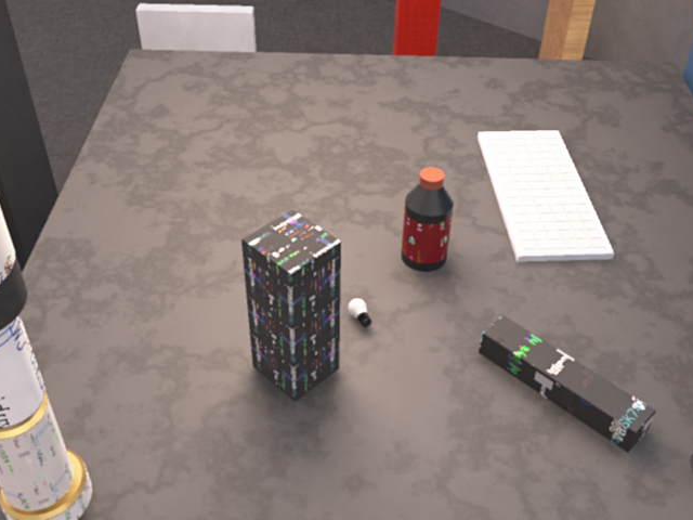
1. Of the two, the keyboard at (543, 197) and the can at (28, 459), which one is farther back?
The keyboard
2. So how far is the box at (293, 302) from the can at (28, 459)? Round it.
About 11 inches
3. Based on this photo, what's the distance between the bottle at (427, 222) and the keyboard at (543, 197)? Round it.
About 10 inches
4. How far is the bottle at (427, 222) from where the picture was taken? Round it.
About 41 inches
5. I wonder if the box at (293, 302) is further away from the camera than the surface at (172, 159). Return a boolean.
False
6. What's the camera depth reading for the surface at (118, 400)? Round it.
About 36 inches
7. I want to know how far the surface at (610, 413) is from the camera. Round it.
About 35 inches
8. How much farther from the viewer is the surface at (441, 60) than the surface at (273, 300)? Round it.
About 27 inches
